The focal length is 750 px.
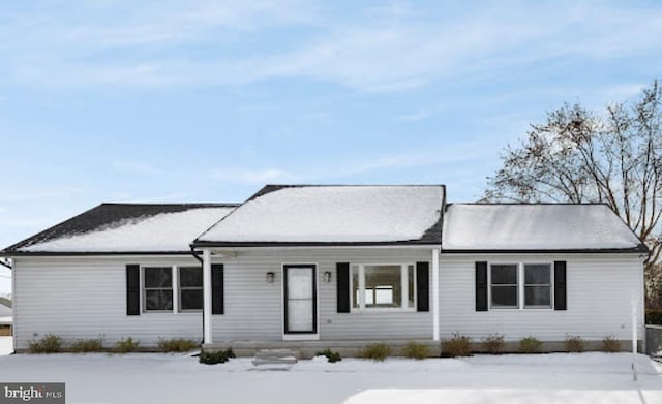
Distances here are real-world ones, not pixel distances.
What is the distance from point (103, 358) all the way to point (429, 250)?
8656mm

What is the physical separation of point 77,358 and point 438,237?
955cm

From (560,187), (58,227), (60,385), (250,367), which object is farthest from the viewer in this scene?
(560,187)

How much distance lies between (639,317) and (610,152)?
45.0 ft

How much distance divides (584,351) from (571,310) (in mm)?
1067

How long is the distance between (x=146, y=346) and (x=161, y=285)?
1.64 meters

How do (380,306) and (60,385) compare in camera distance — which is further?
(380,306)

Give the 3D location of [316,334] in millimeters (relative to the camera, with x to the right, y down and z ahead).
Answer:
(-382, 3372, 19000)

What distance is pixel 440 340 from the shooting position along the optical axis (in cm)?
1797

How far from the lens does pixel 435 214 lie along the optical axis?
19078 millimetres

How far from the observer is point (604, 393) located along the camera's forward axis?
43.3 feet

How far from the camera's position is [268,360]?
17312mm

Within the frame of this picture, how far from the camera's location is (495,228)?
67.1ft

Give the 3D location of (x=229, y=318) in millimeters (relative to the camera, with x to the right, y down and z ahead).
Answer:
(-2644, 3033, 19359)

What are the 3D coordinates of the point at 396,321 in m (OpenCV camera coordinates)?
(1.68, 3.07, 19.06)

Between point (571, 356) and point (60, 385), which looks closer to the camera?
point (60, 385)

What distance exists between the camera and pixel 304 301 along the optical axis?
19141 millimetres

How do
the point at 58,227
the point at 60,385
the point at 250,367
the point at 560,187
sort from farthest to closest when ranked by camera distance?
the point at 560,187
the point at 58,227
the point at 250,367
the point at 60,385

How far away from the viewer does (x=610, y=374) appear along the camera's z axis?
15430mm

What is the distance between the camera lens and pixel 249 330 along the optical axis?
1928 cm

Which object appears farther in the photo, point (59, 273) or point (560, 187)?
point (560, 187)

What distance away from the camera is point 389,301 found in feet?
63.2

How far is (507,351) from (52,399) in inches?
435
